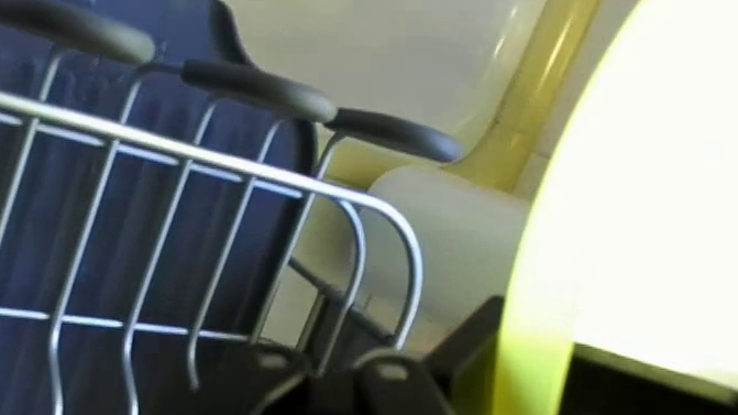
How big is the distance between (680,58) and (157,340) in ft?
0.92

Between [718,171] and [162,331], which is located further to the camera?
[162,331]

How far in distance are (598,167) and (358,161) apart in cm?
33.2

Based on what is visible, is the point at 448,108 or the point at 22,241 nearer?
the point at 22,241

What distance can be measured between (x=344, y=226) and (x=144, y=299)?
0.11m

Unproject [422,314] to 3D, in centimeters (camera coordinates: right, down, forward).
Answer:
(2.6, 5.3, 39.8)

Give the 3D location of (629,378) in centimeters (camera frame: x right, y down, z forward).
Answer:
(4.2, 2.8, 13.0)

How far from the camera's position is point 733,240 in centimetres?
18.0

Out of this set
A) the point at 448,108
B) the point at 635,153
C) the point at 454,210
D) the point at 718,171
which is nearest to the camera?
the point at 635,153

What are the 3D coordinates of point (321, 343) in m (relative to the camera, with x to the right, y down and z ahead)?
(-0.021, 0.061, 0.357)

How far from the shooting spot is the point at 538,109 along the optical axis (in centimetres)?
49.7

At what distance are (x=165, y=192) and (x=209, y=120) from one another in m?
0.04

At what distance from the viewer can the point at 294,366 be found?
12.5cm

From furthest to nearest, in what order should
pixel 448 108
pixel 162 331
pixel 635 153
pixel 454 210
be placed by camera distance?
pixel 448 108 > pixel 454 210 > pixel 162 331 > pixel 635 153

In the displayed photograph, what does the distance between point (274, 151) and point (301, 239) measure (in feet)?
0.16

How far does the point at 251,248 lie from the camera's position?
0.36m

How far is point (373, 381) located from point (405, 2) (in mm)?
443

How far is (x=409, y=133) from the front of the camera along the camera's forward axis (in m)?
0.27

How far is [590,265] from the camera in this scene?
119 millimetres

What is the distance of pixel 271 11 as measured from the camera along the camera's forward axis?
54.8 cm

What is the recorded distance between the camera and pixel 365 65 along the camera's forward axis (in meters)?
0.54

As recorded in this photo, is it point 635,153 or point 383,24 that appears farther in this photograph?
point 383,24

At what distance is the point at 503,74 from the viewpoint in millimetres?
497
